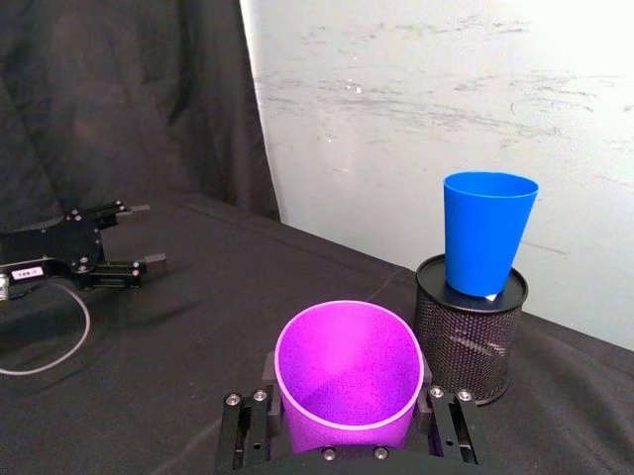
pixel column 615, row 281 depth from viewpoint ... 58.7 cm
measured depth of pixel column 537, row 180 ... 61.5 cm
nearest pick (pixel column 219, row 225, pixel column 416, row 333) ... pixel column 416, row 333
